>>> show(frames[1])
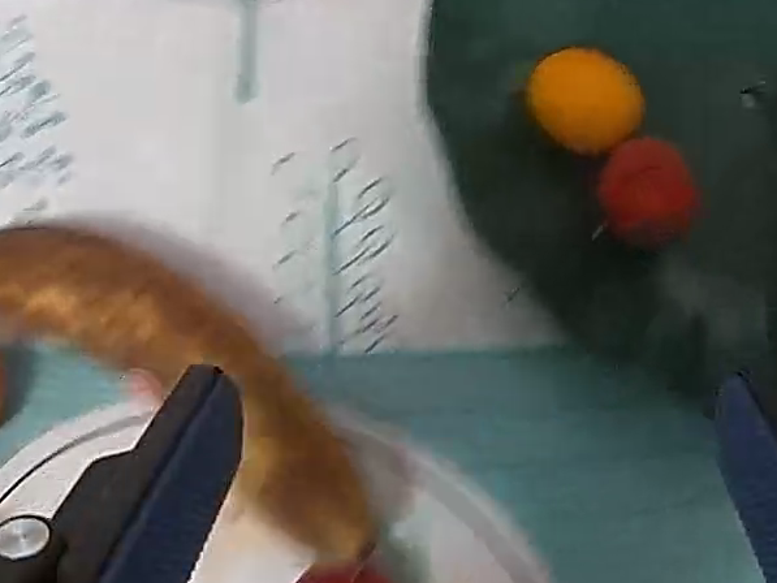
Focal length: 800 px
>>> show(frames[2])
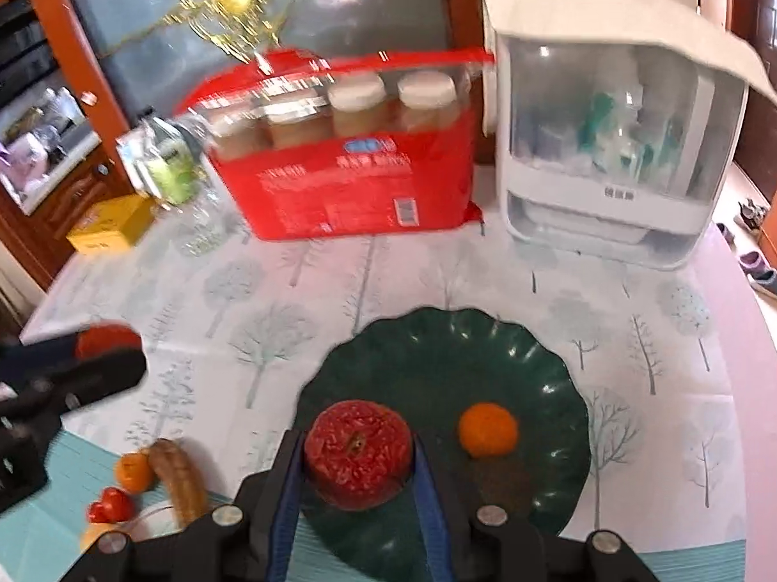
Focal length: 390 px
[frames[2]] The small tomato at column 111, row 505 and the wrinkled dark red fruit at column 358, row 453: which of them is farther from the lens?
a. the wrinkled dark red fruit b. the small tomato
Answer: b.
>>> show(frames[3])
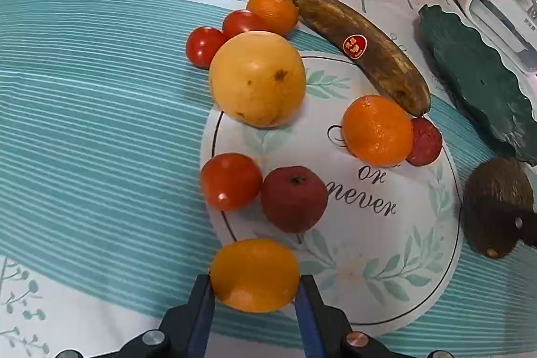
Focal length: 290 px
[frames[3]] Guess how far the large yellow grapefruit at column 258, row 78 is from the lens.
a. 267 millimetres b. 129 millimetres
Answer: b.
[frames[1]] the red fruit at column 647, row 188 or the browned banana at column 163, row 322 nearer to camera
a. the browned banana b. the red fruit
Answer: a.
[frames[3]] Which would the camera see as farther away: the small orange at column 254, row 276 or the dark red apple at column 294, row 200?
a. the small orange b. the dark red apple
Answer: b.
